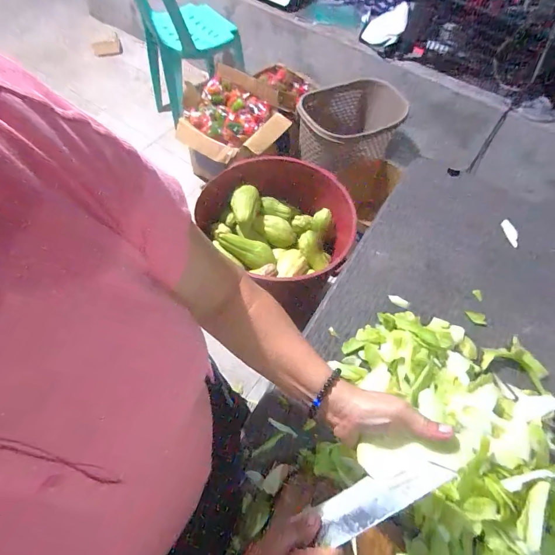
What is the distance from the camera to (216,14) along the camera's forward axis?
1655mm

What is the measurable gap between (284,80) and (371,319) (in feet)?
5.097

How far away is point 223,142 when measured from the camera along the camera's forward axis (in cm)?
141.1

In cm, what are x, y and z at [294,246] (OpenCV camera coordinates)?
(5.4, -10.2, 109.1)

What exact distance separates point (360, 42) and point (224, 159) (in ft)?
3.128

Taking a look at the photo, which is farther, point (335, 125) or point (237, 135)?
point (335, 125)

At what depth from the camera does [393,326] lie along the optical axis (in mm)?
592

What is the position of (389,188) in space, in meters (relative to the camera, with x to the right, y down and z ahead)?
(0.537, -0.425, 1.601)

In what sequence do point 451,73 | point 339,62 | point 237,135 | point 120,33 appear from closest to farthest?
point 237,135 < point 451,73 < point 339,62 < point 120,33

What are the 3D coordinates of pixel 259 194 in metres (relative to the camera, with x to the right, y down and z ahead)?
(-0.059, -0.267, 1.082)

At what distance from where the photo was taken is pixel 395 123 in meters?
1.577

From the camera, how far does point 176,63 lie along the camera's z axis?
5.328ft

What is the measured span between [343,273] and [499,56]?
148.0cm

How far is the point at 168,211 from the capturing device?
0.257 metres

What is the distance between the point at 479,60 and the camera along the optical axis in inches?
58.90

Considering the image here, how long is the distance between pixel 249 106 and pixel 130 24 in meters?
1.427

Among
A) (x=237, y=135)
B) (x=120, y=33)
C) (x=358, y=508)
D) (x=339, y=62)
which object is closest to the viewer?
(x=358, y=508)

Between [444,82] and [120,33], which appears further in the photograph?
[120,33]

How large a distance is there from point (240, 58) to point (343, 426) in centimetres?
205.8

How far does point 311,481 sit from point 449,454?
218 mm

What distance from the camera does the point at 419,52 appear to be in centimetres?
159.4

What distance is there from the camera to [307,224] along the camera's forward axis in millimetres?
1119

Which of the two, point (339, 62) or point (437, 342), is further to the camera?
point (339, 62)
